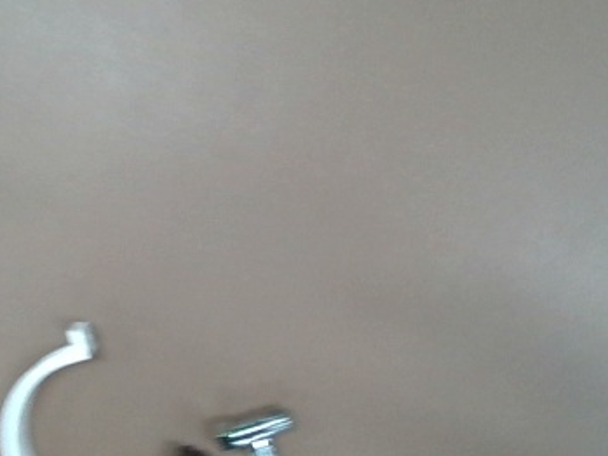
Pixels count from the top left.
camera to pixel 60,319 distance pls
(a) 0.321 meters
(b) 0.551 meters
b
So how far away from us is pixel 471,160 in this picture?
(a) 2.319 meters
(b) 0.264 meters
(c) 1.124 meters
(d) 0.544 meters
d
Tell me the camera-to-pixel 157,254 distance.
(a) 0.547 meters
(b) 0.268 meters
a
